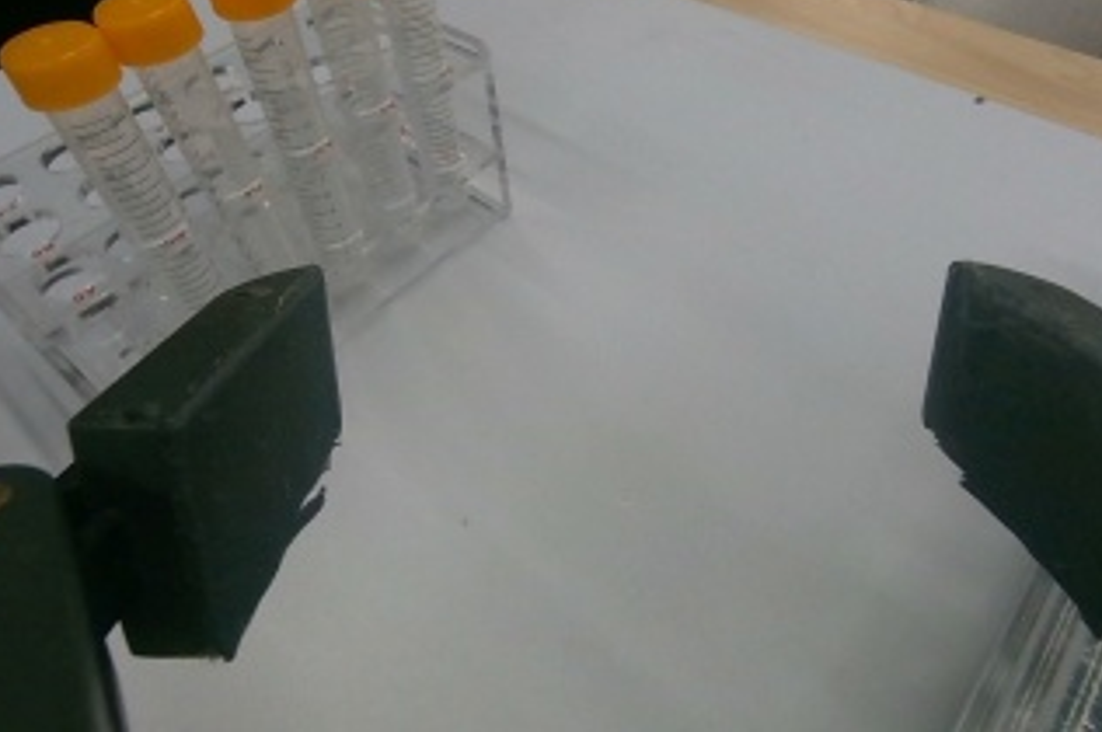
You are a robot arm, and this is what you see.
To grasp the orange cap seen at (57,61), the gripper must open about 0.020 meters.
